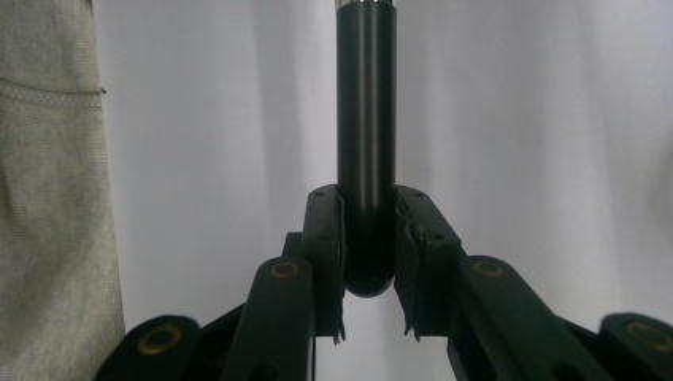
Could you check if the surface at (x=126, y=134) is closer to the camera than 3 in?
no
Say the depth of the surface at (x=32, y=70). I need it in inches.
7.6
what is distance of the surface at (x=334, y=146) to the camera
I need it in inches.
6.8
Tell me the distance from the viewpoint to the surface at (x=280, y=113). I need it in inches.
6.9
How far away does the surface at (x=535, y=111) sit from the point where this was shot in inches?
6.8
Calculate the distance from the surface at (x=334, y=146) to the surface at (x=535, y=111). I need it in inches.
4.0
